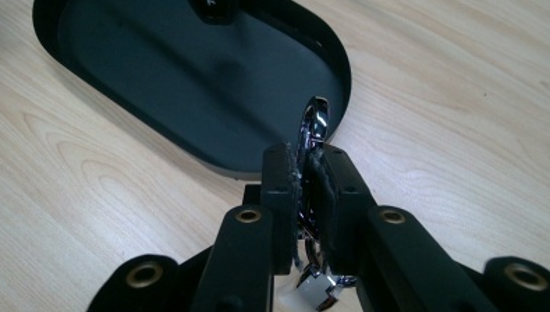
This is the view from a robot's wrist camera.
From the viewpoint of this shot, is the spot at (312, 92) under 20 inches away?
Yes
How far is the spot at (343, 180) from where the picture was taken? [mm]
I'd say 82 millimetres.
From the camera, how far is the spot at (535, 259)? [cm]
Depth: 22.0 centimetres.
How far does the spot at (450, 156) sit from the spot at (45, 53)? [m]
Around 0.374 metres.
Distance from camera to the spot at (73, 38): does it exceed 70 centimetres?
No
